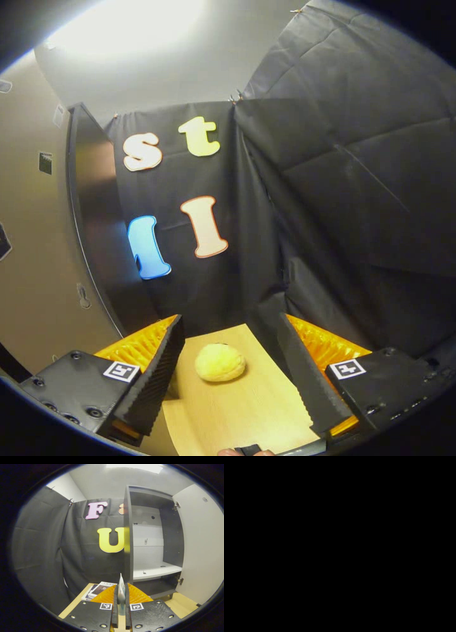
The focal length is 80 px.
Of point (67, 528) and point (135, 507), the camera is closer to point (135, 507).
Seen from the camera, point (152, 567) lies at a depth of 44.4 cm.
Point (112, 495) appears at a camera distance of 194.9 cm.
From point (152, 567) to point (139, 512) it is 56.6 cm.
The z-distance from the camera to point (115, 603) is 6.6 cm.
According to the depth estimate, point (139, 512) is 60.3 cm from the camera.
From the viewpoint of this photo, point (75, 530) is 85.0 cm away.
